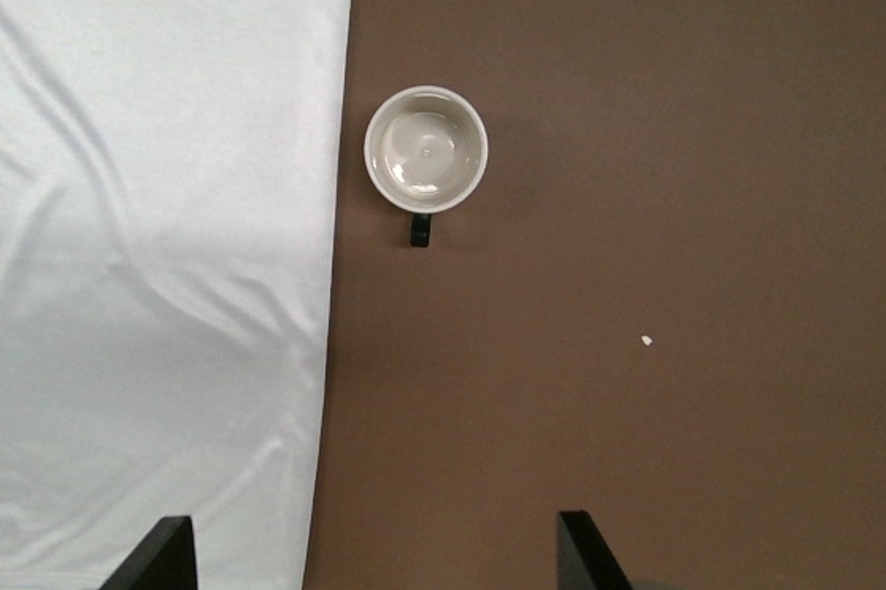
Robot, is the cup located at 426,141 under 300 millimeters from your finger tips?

no

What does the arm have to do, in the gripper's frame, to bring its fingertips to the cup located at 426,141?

22 millimeters to the right, 154 millimeters up, 405 millimeters forward

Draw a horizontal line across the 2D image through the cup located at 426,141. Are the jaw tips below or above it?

below

